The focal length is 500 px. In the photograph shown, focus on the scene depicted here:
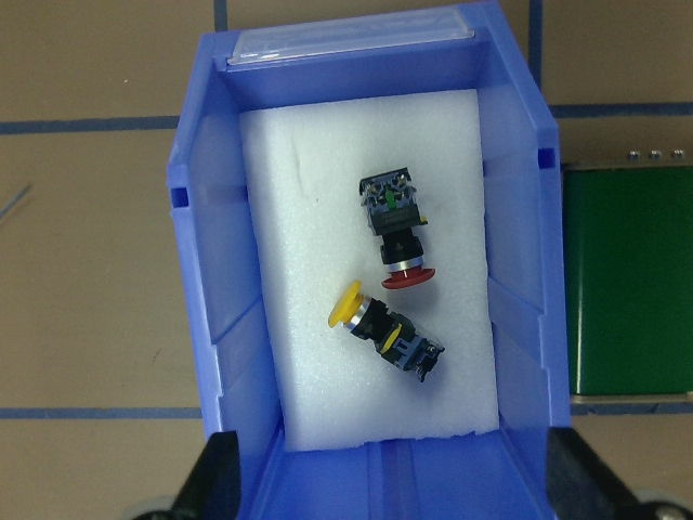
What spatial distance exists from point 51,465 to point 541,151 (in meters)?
0.468

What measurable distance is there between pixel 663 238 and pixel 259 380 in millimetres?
286

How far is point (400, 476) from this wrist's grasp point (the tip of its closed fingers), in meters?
0.213

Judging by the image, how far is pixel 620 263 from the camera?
1.077 ft

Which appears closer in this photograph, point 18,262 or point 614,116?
point 614,116

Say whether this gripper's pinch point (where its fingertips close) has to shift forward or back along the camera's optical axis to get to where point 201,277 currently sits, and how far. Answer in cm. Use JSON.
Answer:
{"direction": "forward", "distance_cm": 11.1}

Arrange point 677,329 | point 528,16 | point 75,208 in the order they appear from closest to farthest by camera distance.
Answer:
1. point 677,329
2. point 528,16
3. point 75,208

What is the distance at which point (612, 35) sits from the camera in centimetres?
37.6

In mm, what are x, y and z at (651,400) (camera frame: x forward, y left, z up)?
(340, -205, -94)

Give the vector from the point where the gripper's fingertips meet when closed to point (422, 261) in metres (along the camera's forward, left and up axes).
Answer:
(0.185, -0.038, 0.058)

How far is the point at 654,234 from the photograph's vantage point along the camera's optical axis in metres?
0.325

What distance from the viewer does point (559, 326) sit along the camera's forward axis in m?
0.265

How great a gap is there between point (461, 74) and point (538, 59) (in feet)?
0.262

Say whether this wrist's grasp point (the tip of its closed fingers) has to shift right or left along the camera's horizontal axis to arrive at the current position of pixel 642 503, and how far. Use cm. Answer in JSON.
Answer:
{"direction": "right", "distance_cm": 5.2}

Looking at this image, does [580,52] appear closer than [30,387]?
Yes

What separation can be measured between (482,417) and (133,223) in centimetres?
31.7

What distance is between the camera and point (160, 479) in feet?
1.438

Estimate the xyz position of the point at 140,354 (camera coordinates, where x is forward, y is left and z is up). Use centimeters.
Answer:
(42.3, 17.6, -7.8)

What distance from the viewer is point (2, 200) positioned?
40.8 cm

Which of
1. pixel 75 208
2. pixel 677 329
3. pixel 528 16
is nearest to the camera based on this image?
pixel 677 329

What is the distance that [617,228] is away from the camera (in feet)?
1.067

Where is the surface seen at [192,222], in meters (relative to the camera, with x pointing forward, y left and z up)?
(0.267, 0.084, 0.021)

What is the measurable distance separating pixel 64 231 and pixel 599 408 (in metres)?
0.465

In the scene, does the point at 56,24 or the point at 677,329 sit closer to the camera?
the point at 677,329

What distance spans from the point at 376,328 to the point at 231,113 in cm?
18.0

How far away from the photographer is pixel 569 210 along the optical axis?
1.092ft

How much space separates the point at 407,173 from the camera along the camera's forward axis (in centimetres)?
34.2
